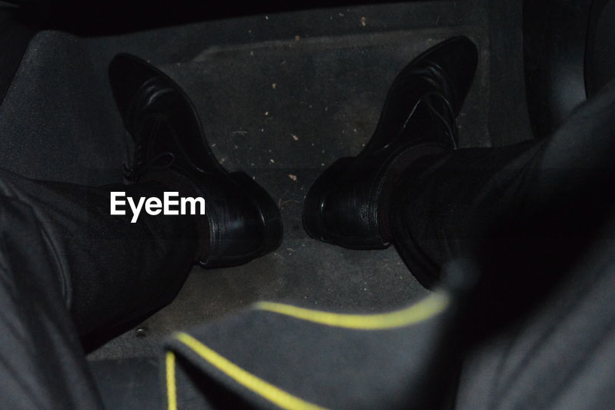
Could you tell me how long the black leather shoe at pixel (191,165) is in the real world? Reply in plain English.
Physically, the black leather shoe at pixel (191,165) is about 10.6 inches in length.
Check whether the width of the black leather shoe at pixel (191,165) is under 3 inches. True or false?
false
